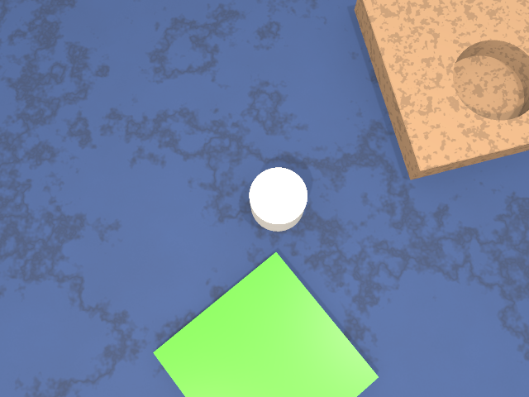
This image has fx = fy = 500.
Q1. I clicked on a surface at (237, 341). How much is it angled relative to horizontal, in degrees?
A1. 0

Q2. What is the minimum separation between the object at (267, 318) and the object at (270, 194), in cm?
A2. 1.2

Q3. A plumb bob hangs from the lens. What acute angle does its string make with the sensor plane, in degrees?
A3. 77

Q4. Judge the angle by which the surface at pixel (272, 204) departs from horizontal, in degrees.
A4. 0

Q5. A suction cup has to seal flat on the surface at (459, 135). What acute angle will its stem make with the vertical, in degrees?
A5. 0

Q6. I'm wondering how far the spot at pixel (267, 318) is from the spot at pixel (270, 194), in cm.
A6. 6.3

